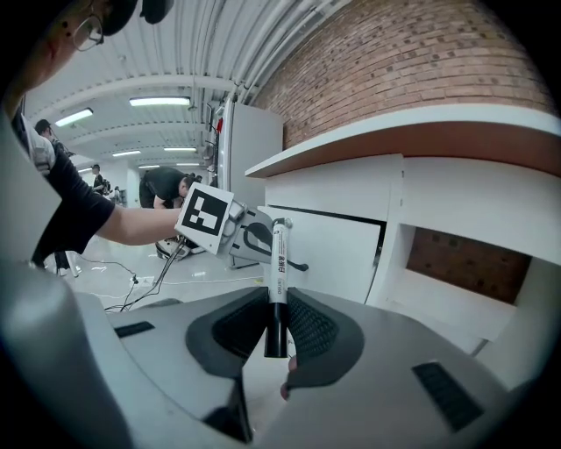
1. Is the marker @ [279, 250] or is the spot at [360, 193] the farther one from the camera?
the spot at [360, 193]
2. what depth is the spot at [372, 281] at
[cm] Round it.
about 14 centimeters
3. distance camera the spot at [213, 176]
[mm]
about 1870 millimeters
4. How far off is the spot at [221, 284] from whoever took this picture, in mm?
about 956 millimeters
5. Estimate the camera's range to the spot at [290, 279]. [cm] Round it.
about 29 centimeters
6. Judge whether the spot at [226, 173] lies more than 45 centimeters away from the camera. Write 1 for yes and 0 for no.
1
